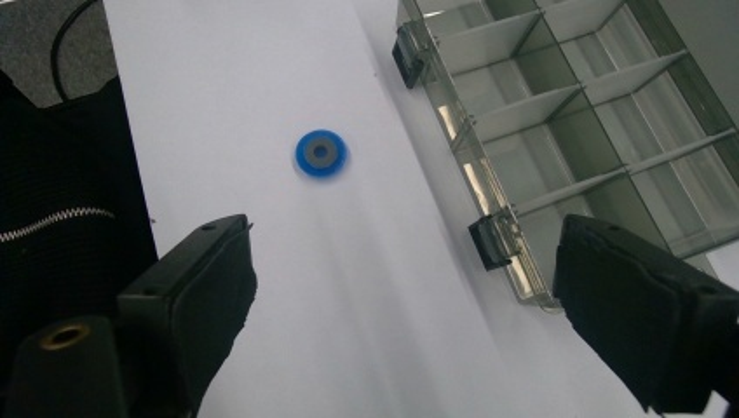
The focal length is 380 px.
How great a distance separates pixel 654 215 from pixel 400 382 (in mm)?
178

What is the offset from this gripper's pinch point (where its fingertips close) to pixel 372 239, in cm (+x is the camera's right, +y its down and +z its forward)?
(-0.7, 1.1, 10.1)

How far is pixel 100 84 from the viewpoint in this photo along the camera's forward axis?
3.041 ft

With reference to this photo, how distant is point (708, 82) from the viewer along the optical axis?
0.20 m

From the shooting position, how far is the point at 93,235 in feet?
0.76

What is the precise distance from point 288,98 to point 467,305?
161 mm

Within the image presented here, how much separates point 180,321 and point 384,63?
21.4 centimetres

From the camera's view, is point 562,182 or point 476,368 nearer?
point 476,368

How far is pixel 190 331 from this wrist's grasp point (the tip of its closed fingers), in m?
0.06

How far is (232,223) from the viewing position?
86 mm

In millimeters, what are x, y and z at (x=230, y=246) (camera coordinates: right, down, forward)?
(-30, 8, 81)

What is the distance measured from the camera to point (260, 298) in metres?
0.20

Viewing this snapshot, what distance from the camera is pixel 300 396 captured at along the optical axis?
0.19 meters

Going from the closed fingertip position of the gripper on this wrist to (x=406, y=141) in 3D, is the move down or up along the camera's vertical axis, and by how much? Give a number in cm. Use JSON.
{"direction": "up", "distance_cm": 4.7}

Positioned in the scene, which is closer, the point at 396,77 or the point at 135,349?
the point at 135,349

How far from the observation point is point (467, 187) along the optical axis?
222 millimetres

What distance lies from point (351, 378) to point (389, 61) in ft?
0.62

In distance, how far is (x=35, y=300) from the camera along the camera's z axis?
0.22m

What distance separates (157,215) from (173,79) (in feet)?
0.28

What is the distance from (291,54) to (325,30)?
0.091 feet

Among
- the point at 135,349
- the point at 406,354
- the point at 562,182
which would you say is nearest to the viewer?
the point at 135,349

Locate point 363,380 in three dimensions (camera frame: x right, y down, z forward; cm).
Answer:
(-0.3, 8.9, 19.5)

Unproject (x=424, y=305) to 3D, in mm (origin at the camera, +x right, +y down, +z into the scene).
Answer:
(30, 53, 205)

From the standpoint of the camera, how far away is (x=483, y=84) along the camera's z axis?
0.783 ft

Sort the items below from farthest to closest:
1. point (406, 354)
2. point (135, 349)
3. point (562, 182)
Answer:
1. point (562, 182)
2. point (406, 354)
3. point (135, 349)

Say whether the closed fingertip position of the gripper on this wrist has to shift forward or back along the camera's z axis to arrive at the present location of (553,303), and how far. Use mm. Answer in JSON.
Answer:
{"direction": "forward", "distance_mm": 57}
